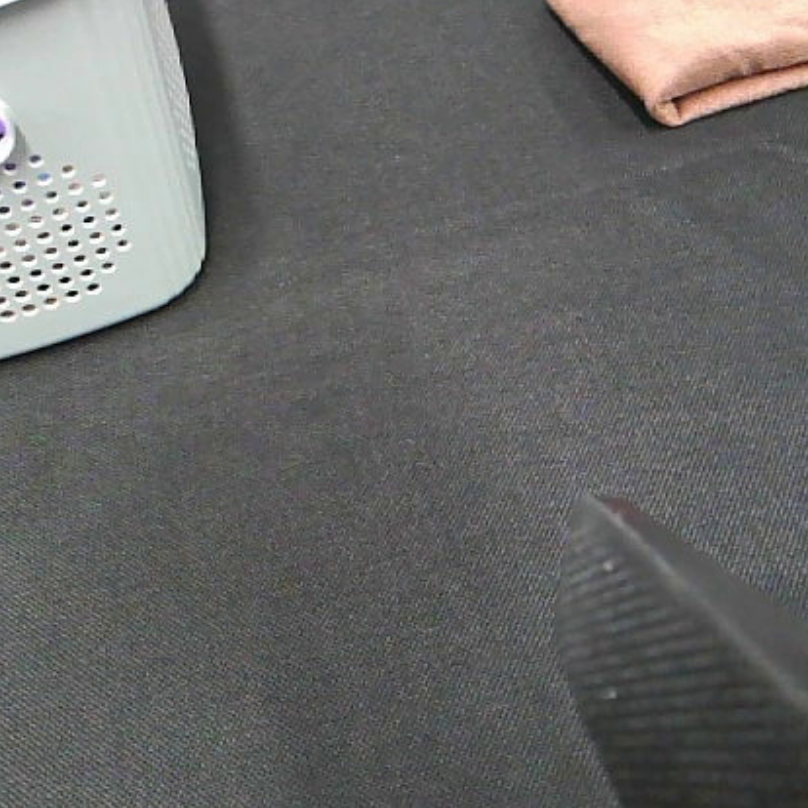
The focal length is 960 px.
the white bin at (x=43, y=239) left or right of hand = left
